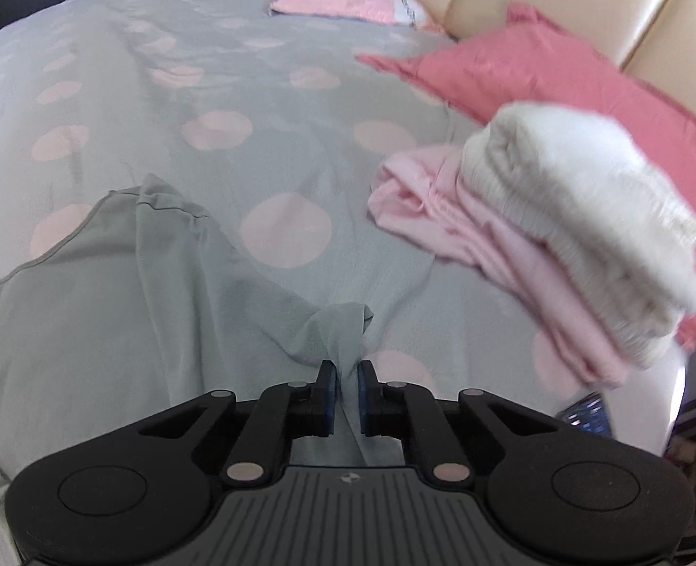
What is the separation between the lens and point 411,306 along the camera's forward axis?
251mm

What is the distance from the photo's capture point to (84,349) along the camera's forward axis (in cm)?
17.1

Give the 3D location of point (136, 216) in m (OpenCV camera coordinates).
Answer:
(-0.152, -0.047, 0.217)

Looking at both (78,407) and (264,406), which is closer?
(264,406)

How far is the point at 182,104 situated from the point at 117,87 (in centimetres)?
12.1

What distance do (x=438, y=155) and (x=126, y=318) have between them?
11.55 inches

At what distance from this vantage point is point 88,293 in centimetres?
19.0

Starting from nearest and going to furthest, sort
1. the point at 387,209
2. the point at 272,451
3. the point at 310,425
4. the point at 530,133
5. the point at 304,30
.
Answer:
1. the point at 272,451
2. the point at 310,425
3. the point at 530,133
4. the point at 387,209
5. the point at 304,30

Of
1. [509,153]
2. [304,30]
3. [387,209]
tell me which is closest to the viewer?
[509,153]

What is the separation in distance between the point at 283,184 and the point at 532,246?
21.2 cm

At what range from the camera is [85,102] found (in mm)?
300

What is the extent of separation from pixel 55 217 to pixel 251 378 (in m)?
0.220

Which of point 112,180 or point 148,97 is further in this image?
point 148,97

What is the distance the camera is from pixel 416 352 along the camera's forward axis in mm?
232

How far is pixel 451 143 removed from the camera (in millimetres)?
395

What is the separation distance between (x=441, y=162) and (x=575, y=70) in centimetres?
38.6

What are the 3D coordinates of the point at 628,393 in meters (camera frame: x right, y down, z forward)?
(0.286, 0.113, 0.261)

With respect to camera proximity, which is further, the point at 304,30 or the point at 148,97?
the point at 304,30

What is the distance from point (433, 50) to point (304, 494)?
80.8 centimetres

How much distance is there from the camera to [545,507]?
46 millimetres

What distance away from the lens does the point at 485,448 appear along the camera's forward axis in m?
0.073

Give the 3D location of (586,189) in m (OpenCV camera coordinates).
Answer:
(0.154, -0.061, 0.185)

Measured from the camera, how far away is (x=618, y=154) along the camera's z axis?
0.244 metres
